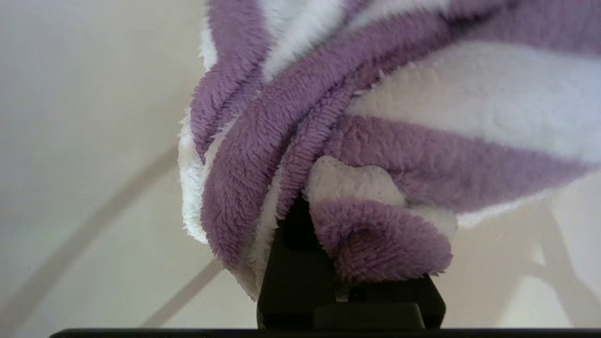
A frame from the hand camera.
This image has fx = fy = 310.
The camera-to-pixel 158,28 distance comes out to 13.8 centimeters.
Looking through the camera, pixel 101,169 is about 12.7 centimeters away.
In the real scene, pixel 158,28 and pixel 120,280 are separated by 11.1 centimeters, point to point.
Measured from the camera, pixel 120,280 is 12.7 centimeters away.
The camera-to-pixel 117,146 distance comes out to 13.2 centimeters.
